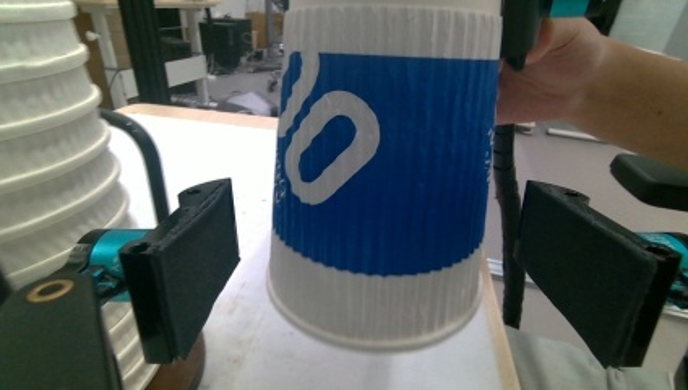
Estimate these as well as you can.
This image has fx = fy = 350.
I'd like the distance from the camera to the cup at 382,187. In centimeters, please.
Its depth is about 8.3 cm.
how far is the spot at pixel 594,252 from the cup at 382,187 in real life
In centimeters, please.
approx 4.7 cm
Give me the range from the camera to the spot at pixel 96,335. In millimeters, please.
Estimated at 49 mm.
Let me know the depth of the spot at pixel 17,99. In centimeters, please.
Depth: 9.5 cm.
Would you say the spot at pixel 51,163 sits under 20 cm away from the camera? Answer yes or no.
Yes.
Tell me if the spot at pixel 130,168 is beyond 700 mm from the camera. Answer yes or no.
No.
